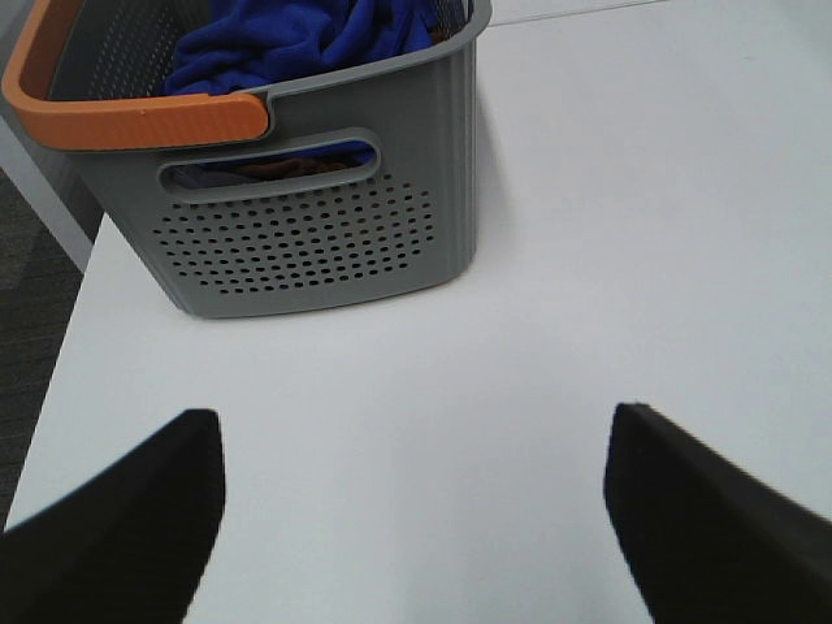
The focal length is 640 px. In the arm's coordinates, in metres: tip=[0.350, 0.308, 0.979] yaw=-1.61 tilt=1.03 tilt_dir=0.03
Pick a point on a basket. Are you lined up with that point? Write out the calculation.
Basket: at (313, 221)
Where the gripper would land if lowered vertically: below the image
Offset right in the image ~ -0.074 m
Offset up in the image ~ 0.218 m
Image right, in the arm's axes = (cos(yaw), sin(yaw)) = (cos(-1.61), sin(-1.61)) = (-0.039, -0.999)
Image up, in the arm's axes = (-sin(yaw), cos(yaw)) = (0.999, -0.039)
Move = offset right * image right + offset up * image up = -0.074 * (-0.039, -0.999) + 0.218 * (0.999, -0.039) = (0.221, 0.065) m
Goal = tip + move = (0.350, 0.308) + (0.221, 0.065) = (0.571, 0.373) m
Distance to move = sqrt(0.221**2 + 0.065**2) = 0.230 m
Lined up (within 0.02 m)? 0.230 >= 0.02, so no
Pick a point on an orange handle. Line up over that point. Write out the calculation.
Orange handle: at (130, 120)
Where the gripper would land if lowered vertically: below the image
Offset right in the image ~ -0.143 m
Offset up in the image ~ 0.206 m
Image right, in the arm's axes = (cos(yaw), sin(yaw)) = (cos(-1.61), sin(-1.61)) = (-0.039, -0.999)
Image up, in the arm's axes = (-sin(yaw), cos(yaw)) = (0.999, -0.039)
Move = offset right * image right + offset up * image up = -0.143 * (-0.039, -0.999) + 0.206 * (0.999, -0.039) = (0.211, 0.135) m
Goal = tip + move = (0.350, 0.308) + (0.211, 0.135) = (0.561, 0.443) m
Distance to move = sqrt(0.211**2 + 0.135**2) = 0.250 m
Lined up before moving (within 0.02 m)? 0.250 >= 0.02, so no
